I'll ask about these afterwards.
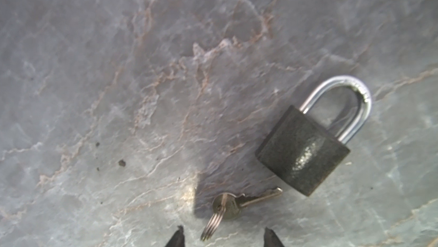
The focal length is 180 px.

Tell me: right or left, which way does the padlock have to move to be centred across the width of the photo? left
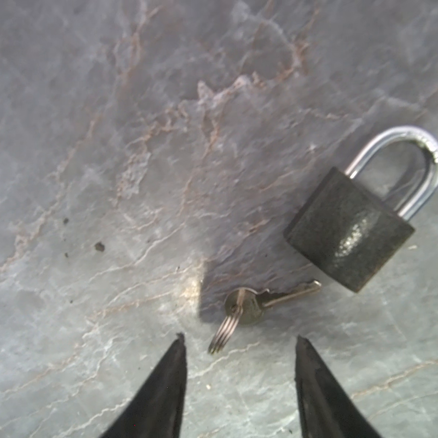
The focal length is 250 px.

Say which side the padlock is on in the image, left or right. right
